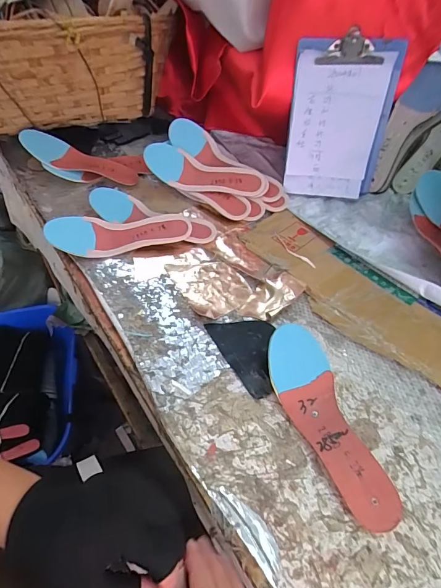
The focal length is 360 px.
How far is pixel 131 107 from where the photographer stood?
0.666m

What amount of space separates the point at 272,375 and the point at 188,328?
123 mm

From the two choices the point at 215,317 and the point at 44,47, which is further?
the point at 44,47

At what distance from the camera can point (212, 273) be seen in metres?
0.509

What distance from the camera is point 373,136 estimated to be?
0.545 metres

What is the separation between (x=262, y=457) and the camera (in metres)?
0.349

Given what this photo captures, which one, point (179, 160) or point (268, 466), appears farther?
point (179, 160)

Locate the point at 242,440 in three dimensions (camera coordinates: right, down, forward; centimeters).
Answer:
(2.2, 14.6, 35.9)

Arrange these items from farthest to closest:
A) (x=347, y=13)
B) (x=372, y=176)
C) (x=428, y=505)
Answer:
(x=372, y=176)
(x=347, y=13)
(x=428, y=505)

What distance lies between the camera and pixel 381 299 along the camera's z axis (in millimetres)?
473

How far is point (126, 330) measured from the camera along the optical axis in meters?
0.437

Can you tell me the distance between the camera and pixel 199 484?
1.088ft

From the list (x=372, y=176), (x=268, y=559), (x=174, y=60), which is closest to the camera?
(x=268, y=559)

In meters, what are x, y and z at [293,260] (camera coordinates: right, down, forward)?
(0.105, -0.048, 0.517)

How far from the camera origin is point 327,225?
21.67 inches

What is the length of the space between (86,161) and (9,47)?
186 mm

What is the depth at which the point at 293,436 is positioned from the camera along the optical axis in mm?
363

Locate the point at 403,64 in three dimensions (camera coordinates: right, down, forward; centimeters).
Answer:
(25.7, -32.2, 50.3)

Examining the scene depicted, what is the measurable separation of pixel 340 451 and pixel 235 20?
2.100 ft

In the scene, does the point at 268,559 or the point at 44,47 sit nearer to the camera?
the point at 268,559

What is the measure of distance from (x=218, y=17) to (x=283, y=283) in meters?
0.448

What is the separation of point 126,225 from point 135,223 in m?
0.013

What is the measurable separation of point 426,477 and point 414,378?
0.346 feet
